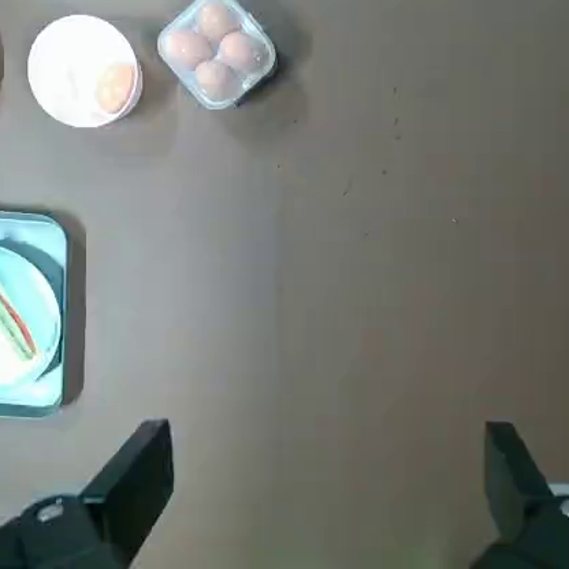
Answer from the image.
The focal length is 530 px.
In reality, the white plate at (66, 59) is 11.9 cm wide.
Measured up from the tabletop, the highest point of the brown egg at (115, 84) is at 3.6 cm.
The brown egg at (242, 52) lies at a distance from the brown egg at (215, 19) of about 4.3 cm.
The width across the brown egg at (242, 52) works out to 4.9 cm.
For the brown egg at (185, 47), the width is 3.9 cm.
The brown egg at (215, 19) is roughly 3.9 cm across.
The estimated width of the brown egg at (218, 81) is 3.9 cm.
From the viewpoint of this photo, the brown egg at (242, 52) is 56.0 cm away.
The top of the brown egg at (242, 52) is 5.2 cm above the tabletop.
